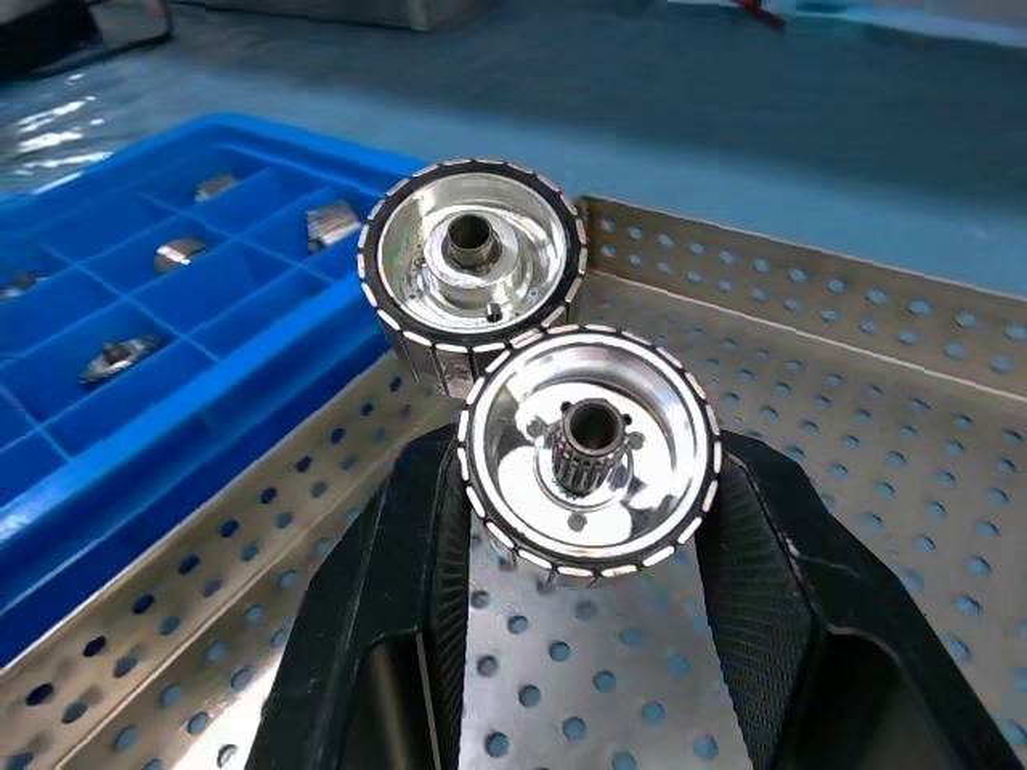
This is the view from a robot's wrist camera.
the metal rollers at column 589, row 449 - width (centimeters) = 3
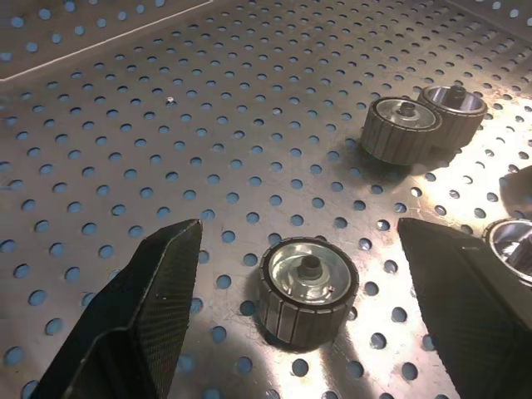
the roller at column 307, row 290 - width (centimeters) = 3
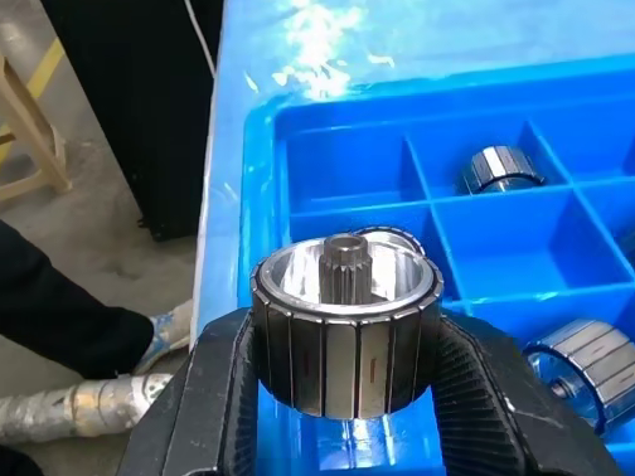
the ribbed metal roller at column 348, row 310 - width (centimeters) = 3
